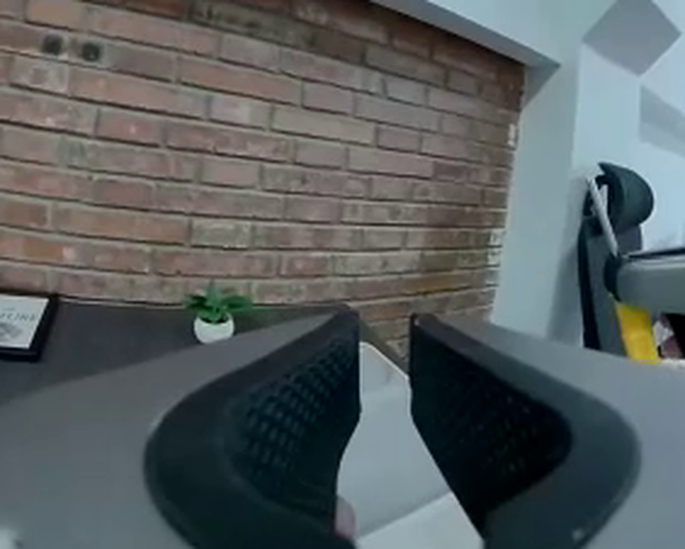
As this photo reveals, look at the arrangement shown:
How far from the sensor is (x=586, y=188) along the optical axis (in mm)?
840

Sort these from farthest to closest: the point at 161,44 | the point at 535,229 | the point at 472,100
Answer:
the point at 535,229 > the point at 472,100 > the point at 161,44

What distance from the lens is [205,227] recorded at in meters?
0.679

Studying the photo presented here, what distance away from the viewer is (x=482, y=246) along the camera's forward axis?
100.3 centimetres

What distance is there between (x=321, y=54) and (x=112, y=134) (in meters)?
0.424

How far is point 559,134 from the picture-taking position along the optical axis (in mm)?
811

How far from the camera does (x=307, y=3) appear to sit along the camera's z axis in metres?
0.586

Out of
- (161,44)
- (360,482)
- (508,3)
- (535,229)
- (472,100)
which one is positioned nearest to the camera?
(360,482)

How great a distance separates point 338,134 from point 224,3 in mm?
346

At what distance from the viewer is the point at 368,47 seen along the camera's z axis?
669mm

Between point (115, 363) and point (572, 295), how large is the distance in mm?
1020

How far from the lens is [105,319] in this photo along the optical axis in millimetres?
607

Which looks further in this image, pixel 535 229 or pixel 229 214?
pixel 535 229

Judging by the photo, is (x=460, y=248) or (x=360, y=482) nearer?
(x=360, y=482)

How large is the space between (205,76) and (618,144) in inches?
43.81

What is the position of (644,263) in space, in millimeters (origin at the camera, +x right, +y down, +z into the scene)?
(153, 5, 157)

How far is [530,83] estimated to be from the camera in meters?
0.861

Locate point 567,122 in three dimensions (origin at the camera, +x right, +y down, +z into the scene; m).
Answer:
(0.585, -0.360, 0.783)

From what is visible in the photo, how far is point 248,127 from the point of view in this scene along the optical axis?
2.109 ft

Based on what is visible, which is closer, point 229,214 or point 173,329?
point 173,329

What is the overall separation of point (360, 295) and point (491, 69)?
68.7cm

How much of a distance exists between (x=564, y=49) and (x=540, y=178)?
1.199ft

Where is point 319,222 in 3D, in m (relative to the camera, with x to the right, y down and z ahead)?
(-0.049, -0.107, 0.770)
